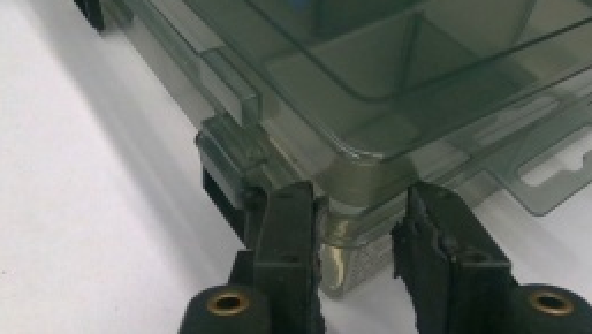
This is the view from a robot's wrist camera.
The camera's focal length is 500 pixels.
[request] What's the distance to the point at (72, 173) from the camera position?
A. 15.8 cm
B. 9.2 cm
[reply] A
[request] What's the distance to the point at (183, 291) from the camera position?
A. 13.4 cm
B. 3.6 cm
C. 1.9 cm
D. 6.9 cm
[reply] A
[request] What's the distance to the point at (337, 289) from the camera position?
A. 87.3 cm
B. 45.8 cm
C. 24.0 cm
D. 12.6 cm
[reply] D
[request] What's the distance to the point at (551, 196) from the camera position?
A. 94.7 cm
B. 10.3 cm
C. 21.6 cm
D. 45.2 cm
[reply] B
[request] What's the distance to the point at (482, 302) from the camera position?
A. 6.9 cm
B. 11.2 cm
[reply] A
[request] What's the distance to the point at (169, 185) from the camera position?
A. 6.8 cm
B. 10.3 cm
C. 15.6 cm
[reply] C
